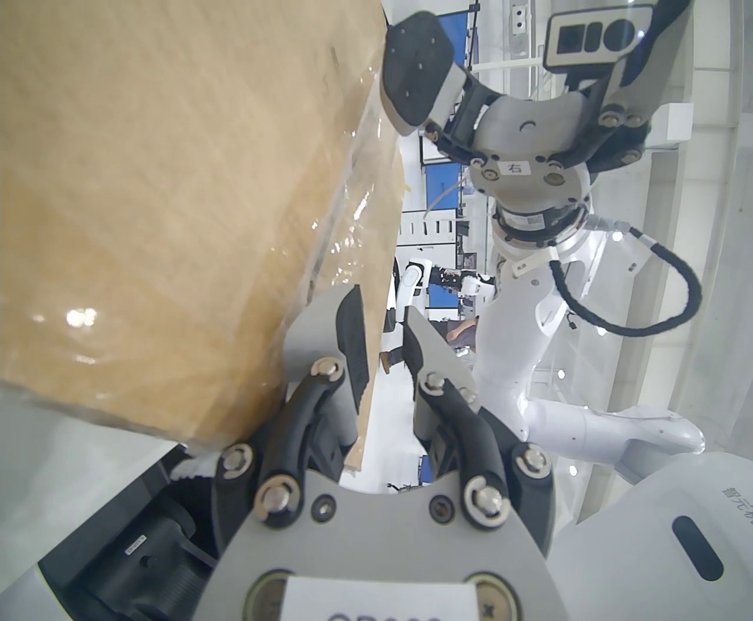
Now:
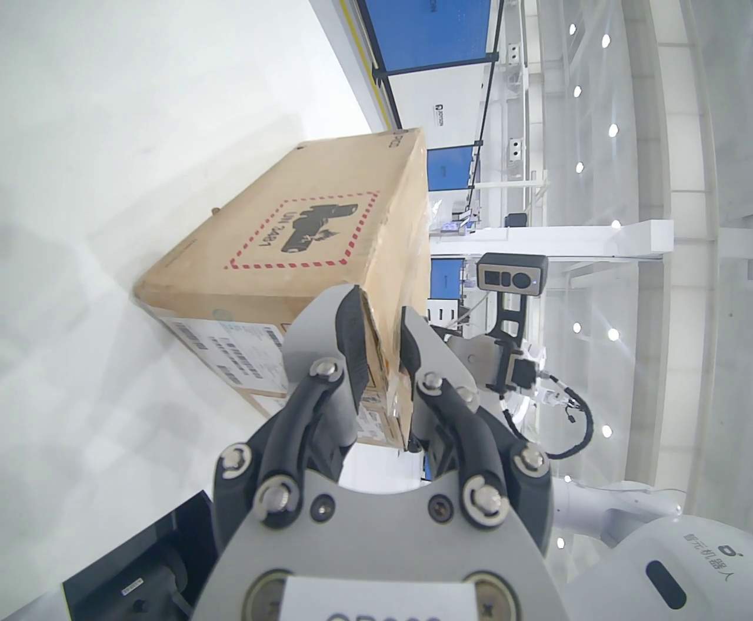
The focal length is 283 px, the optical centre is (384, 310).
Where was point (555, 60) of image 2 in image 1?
out of view
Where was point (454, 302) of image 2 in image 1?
[452, 212]
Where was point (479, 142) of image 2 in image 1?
[475, 7]
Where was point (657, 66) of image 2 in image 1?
out of view
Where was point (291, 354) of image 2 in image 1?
moved
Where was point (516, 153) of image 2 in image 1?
[520, 24]
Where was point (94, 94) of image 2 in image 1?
out of view
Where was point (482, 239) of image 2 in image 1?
hidden
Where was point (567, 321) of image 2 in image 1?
hidden
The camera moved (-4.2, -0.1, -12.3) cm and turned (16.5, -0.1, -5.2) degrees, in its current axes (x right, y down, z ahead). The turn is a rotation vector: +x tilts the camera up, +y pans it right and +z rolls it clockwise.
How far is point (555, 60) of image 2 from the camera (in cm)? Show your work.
Match in image 1: out of view, so can't triangulate
Depth ~ 529.1 cm
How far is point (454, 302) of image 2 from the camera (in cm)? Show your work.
Match in image 1: (452, 212)
Lens distortion: small
With the camera's turn undone = (452, 212) rotated by (-16.5, 0.1, 5.2) degrees = (454, 303)
Shift in y = 303 - 302 = 1 px, too small to triangulate
Depth ~ 315.4 cm
